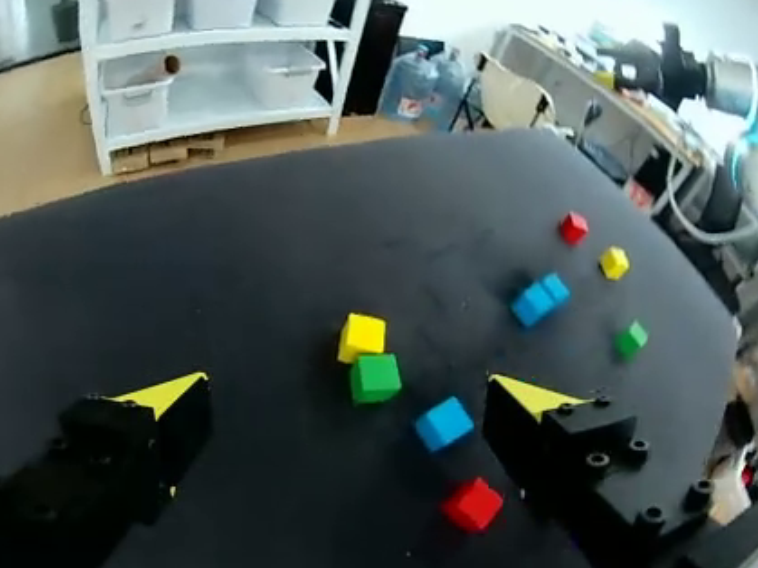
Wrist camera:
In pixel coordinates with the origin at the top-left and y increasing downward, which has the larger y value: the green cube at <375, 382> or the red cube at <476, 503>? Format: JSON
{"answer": "the red cube"}
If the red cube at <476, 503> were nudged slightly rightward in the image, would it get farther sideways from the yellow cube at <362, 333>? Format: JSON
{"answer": "yes"}
